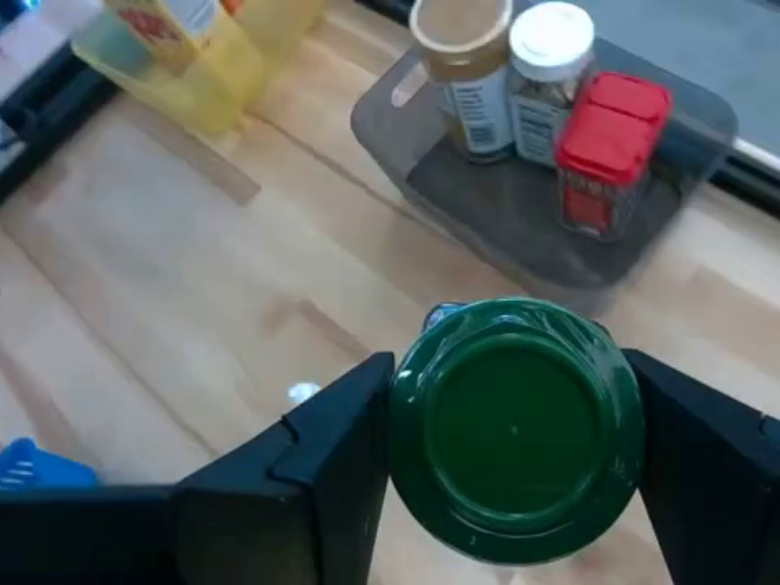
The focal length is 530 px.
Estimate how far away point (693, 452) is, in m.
0.076
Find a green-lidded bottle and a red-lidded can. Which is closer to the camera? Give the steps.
Green-lidded bottle: at (519, 407), depth ≈ 8.9 cm
Red-lidded can: at (623, 111), depth ≈ 28.8 cm
Compare the depths: 8.9 < 28.8
Closer to the camera: green-lidded bottle
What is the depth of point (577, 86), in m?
0.296
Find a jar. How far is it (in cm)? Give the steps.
Pixel: (554, 31)
Opposite edges: (511, 83), (581, 85)
Apparent span = √((581 − 511)² + (85 − 83)²) = 70 px
Real span ≈ 4.0 cm
Distance from the camera = focal length × real span ÷ apparent span = 530 × 4.0 ÷ 70 = 30.3 cm
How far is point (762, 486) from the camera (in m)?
0.062
